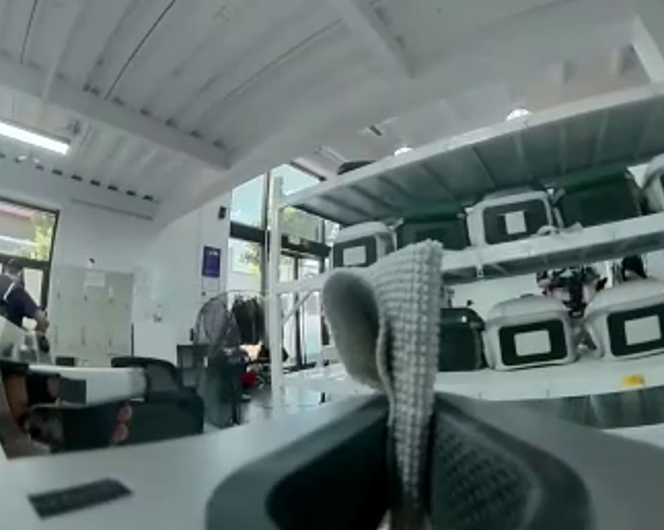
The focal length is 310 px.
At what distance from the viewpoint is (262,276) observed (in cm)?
542.5

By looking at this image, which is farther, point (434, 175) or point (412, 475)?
point (434, 175)

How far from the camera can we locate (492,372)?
3.213ft

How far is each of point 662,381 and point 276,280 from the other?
1.51 meters

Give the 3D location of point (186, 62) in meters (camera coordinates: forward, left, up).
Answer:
(1.863, 1.066, 1.342)

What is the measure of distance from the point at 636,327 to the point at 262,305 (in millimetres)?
4852

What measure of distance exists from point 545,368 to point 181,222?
4565 mm

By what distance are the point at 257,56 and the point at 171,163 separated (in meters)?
1.86

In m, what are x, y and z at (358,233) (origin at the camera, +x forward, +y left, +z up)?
(1.387, -0.118, 0.143)

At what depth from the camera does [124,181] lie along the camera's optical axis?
3568 millimetres

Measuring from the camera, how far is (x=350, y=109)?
6.786ft

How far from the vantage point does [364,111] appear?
1.99 meters

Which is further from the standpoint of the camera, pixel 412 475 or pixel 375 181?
pixel 375 181

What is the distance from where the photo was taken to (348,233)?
1426 mm

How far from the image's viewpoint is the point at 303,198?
4.955 feet

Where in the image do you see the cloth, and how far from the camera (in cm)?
(401, 323), 9.1 cm

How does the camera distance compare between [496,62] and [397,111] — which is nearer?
[496,62]

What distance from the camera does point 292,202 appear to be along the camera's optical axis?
154.8 centimetres
